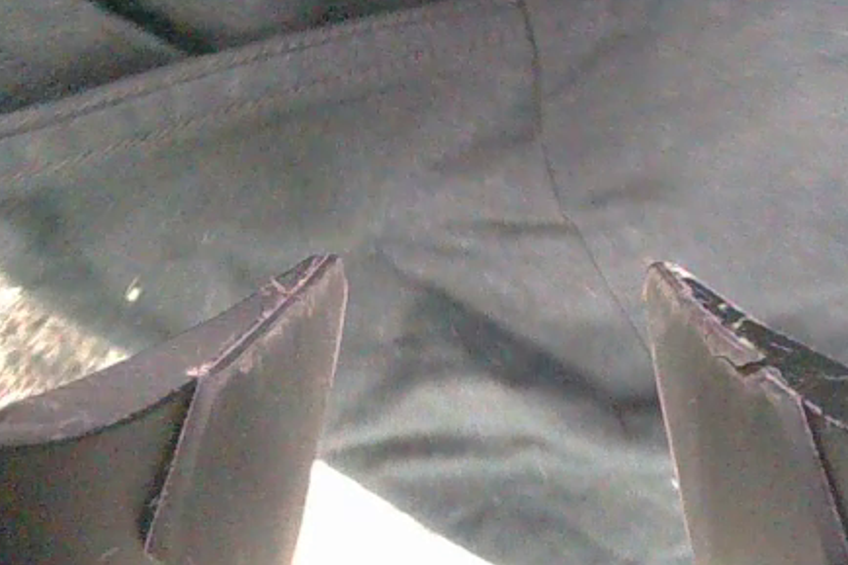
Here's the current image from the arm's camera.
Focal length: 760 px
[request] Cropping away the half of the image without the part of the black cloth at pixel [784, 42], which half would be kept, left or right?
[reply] Right.
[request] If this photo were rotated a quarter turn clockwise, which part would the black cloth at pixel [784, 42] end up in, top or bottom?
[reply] Bottom.
